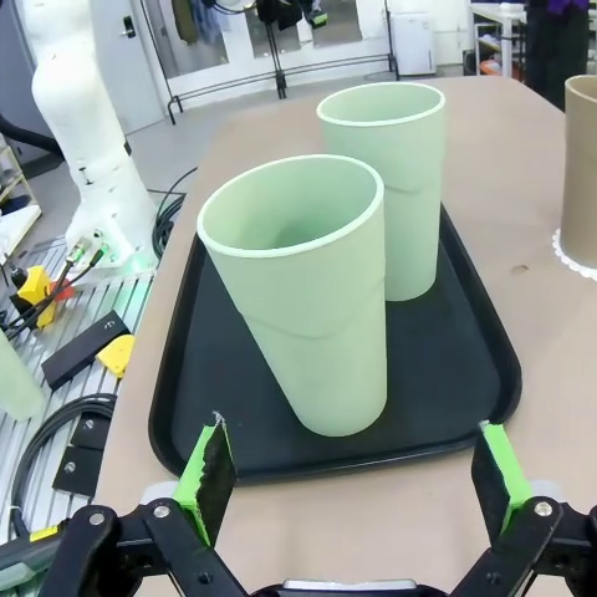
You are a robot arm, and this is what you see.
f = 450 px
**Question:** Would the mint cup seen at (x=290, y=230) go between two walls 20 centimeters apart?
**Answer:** Yes

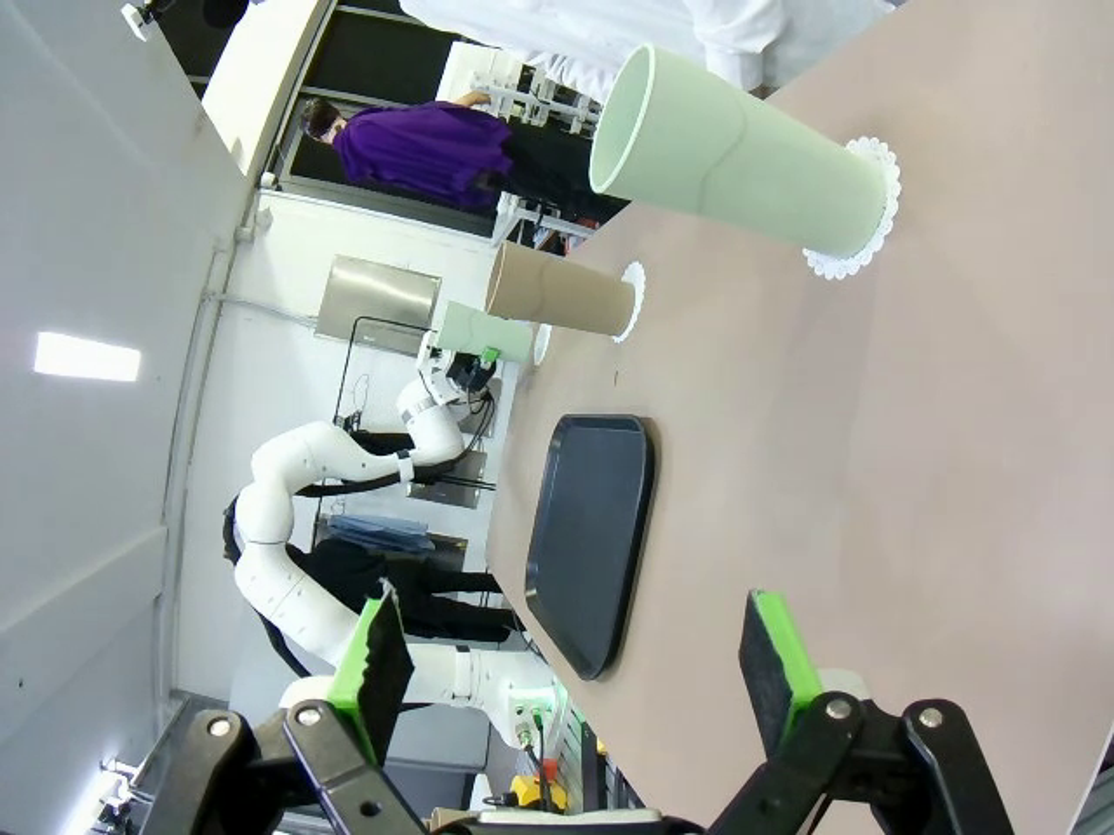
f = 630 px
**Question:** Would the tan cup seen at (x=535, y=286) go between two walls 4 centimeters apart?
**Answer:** No

